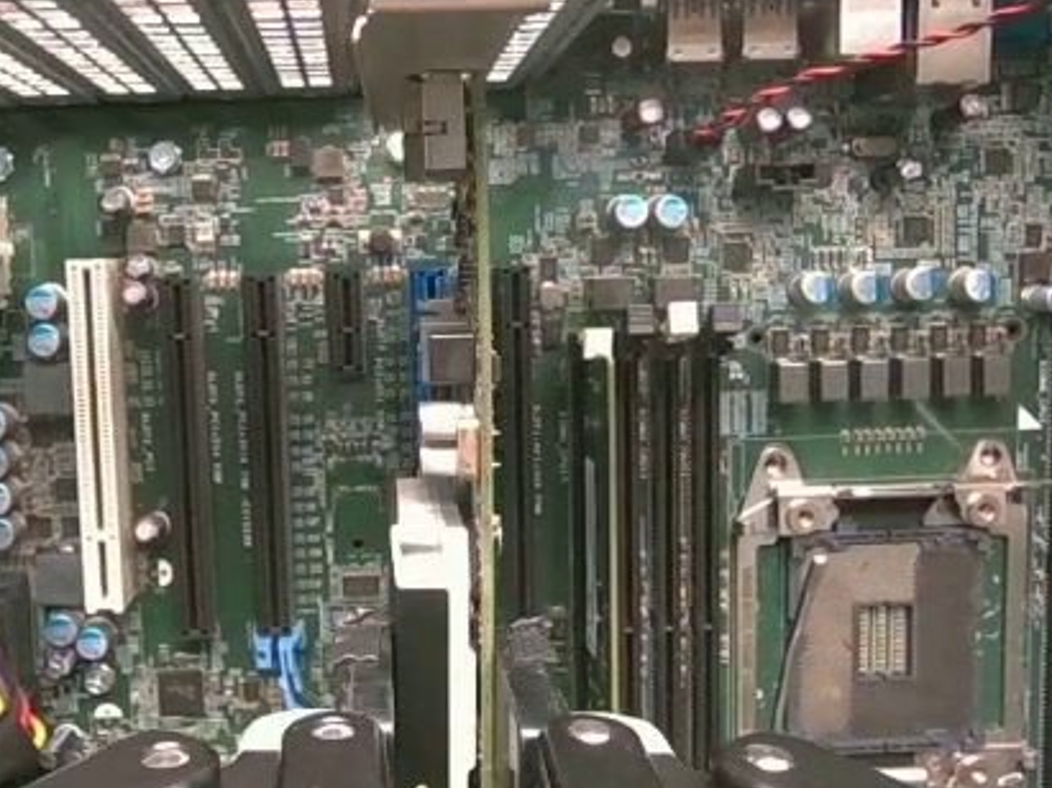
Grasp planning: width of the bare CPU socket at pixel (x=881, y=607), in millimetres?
Roughly 77 millimetres.
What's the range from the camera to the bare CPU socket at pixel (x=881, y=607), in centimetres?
Estimated at 26.1 centimetres.
